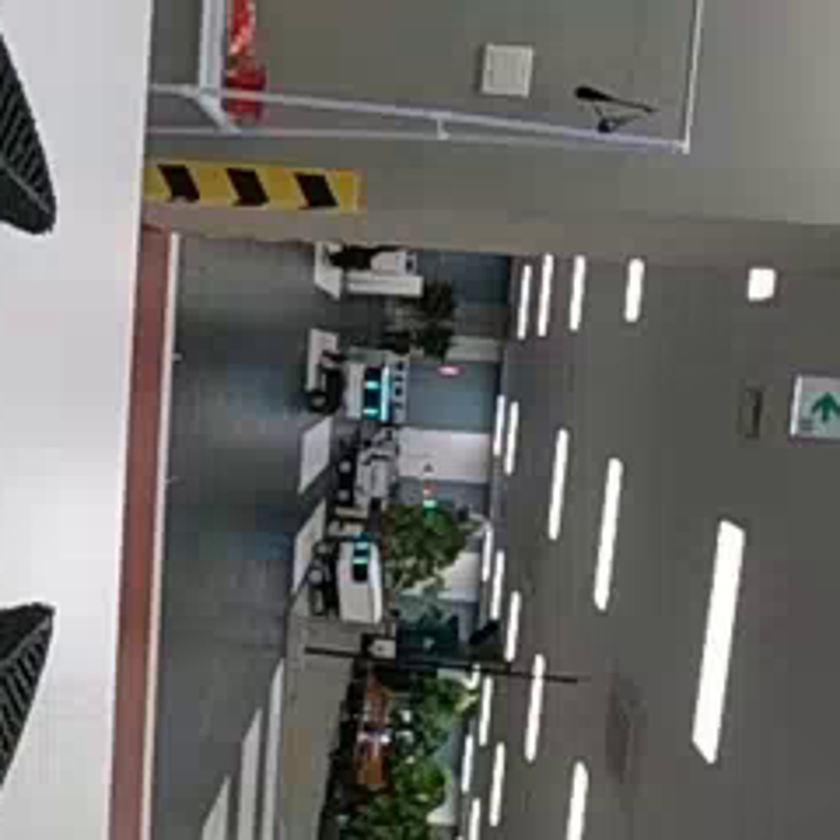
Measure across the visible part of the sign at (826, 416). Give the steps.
True size ≈ 22.2 cm
Edge pixels: (825, 437), (829, 378)
Size in pixels = sqrt((829 - 825)^2 + (437 - 378)^2) = 59 px
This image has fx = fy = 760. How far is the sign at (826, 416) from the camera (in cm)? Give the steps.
Depth = focal length * true size / size in pixels = 760 * 22.2 / 59 = 286.0 cm
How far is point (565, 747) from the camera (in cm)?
727.7
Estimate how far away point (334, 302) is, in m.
8.115
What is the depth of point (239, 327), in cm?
424.3
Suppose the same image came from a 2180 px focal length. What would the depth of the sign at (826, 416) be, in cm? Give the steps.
Depth = focal length * true size / size in pixels = 2180 * 22.2 / 59 = 820.3 cm
